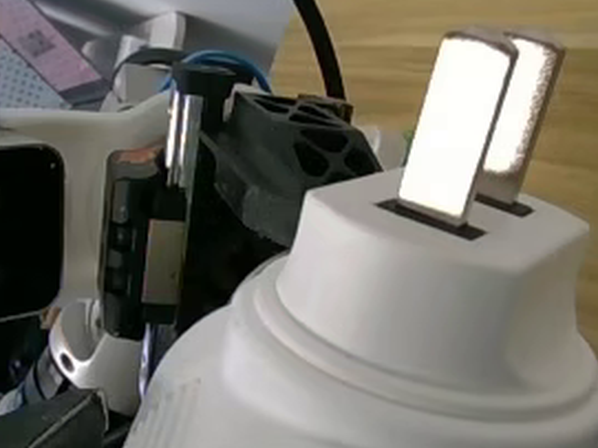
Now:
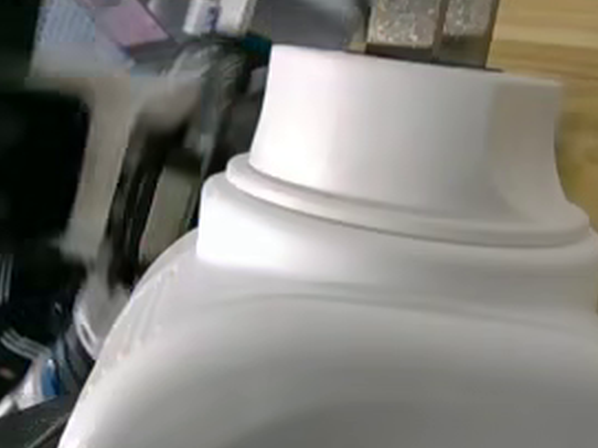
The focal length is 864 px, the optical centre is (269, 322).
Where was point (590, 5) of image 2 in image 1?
[489, 8]
